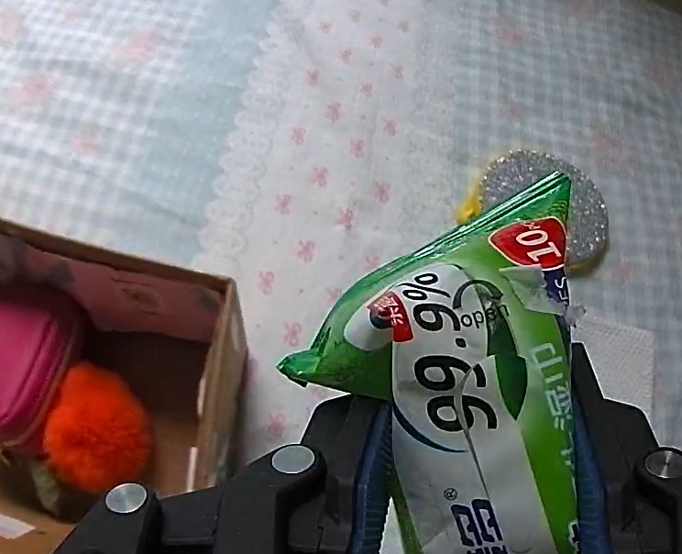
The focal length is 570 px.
Camera distance of the white tissue @ (620,350)? Give it in metres. Reply in plain English. Answer: The camera is separated from the white tissue @ (620,350) by 0.370 metres.
Camera distance of the pale checked cover @ (115,38)? Give it in metres. Reply in plain English. Answer: The camera is separated from the pale checked cover @ (115,38) by 0.463 metres.
Camera distance of the orange pompom @ (102,428)? Give it in metres. Reply in plain English. Answer: The camera is separated from the orange pompom @ (102,428) by 0.288 metres.
